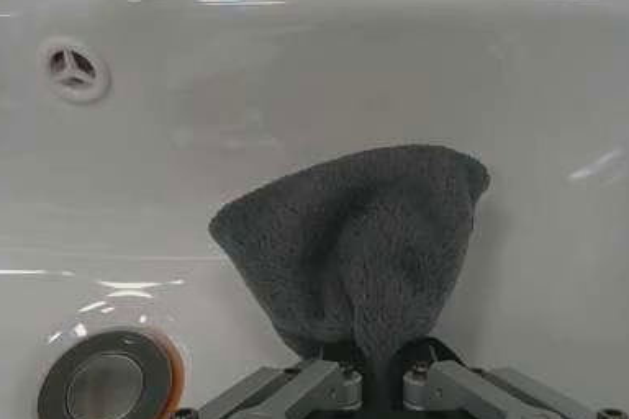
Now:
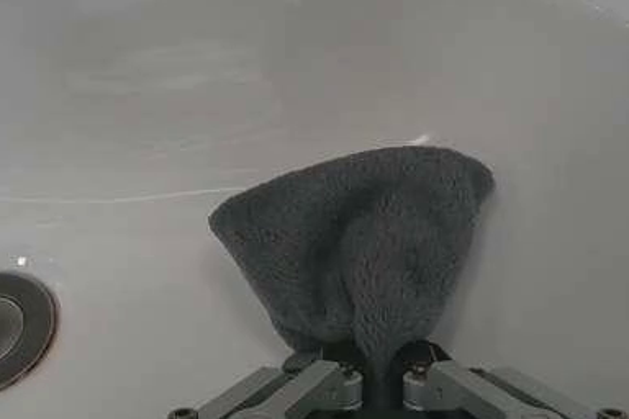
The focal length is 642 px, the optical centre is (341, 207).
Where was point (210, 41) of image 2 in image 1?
[328, 94]
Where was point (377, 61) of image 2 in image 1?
[501, 106]
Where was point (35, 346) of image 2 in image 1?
[154, 407]
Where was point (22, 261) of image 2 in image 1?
[142, 319]
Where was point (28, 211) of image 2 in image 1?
[146, 269]
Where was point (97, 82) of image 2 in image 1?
[215, 139]
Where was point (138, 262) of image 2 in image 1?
[254, 319]
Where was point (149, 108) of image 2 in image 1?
[266, 163]
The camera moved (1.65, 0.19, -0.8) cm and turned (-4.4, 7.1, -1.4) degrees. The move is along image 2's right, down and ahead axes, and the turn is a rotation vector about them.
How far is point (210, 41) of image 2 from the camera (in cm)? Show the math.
Match in image 1: (328, 94)
Lens distortion: small
With the camera's turn undone = (328, 94) rotated by (4.4, -7.1, 1.4) degrees = (250, 40)
Disparity in x = 250 - 210 = 40 px
Pixels from centre = 250 - 341 = -91 px
Depth = (focal length * move right - pixels from centre * move ahead) / disparity = (642 * 1.65 - (-91) * (-0.8)) / 40 = (1059.3 - 72.8) / 40 = 986.5 / 40 = 24.7 cm
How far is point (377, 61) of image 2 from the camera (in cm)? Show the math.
Match in image 1: (501, 106)
Lens distortion: small
With the camera's turn undone = (501, 106) rotated by (4.4, -7.1, 1.4) degrees = (423, 61)
Disparity in x = 423 - 377 = 46 px
Pixels from centre = 423 - 341 = 82 px
Depth = (focal length * move right - pixels from centre * move ahead) / disparity = (642 * 1.65 - 82 * (-0.8)) / 46 = (1059.3 - (-65.6)) / 46 = 1124.9 / 46 = 24.5 cm
